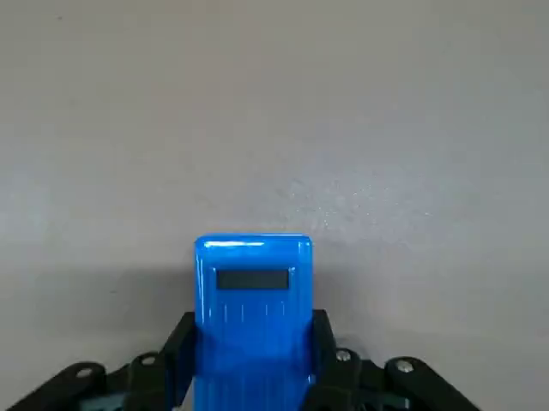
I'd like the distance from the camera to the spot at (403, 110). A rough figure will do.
Depth: 7 inches.
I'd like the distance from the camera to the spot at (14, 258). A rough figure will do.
Depth: 7 inches.
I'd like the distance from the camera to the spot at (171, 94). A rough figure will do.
Depth: 7 inches.
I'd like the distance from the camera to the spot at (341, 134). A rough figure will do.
Depth: 7 inches.
